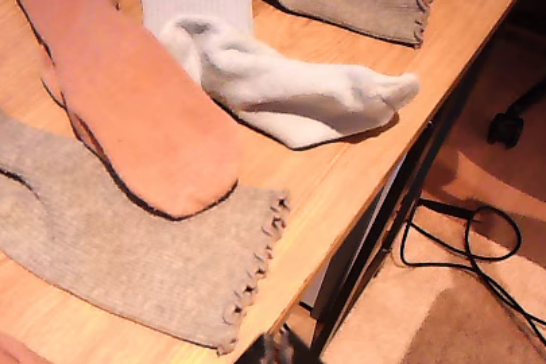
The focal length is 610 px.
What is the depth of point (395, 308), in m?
1.127
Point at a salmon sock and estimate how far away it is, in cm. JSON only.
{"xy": [140, 113], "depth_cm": 30.3}
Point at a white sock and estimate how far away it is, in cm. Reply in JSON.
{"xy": [305, 103], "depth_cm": 31.4}
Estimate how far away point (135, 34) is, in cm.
32.2
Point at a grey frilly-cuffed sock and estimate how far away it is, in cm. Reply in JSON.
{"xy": [35, 192], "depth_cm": 29.2}
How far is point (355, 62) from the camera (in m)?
0.378
